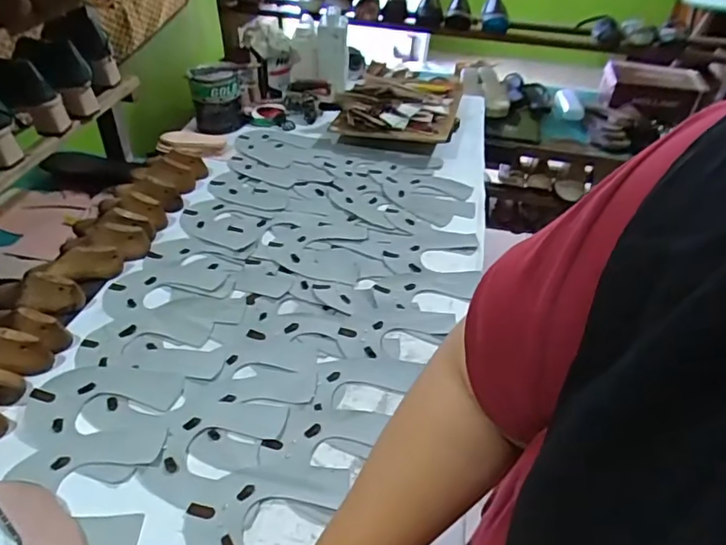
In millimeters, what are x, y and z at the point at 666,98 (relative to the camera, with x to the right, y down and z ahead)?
(983, -564, 1734)

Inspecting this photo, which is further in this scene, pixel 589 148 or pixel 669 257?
pixel 589 148

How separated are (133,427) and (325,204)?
532 millimetres

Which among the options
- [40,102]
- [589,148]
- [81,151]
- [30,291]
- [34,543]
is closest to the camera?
[34,543]

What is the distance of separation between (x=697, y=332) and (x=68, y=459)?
0.655m

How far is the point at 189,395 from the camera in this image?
696 millimetres

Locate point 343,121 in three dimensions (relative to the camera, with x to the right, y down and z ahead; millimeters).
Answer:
(-43, -333, 1190)

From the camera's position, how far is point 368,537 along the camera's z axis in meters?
0.438

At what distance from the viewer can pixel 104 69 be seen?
1138 mm

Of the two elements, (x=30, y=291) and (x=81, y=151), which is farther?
(x=81, y=151)

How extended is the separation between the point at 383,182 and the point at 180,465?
67.3 cm

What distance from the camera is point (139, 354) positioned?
740 millimetres

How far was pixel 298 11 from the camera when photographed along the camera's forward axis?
1.644 m

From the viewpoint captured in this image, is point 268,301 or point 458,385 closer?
point 458,385

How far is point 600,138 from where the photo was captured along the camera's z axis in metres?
1.559

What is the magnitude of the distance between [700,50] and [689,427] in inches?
67.48

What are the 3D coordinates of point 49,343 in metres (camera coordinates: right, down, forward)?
(-0.419, 0.095, 0.723)

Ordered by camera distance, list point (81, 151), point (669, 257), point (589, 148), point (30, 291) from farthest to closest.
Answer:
point (589, 148) → point (81, 151) → point (30, 291) → point (669, 257)

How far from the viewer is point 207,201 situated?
1.031 m

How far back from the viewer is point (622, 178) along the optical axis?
1.008 feet

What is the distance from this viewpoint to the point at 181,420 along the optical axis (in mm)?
667

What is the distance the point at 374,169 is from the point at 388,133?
0.086 m

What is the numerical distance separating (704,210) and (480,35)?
5.000 ft
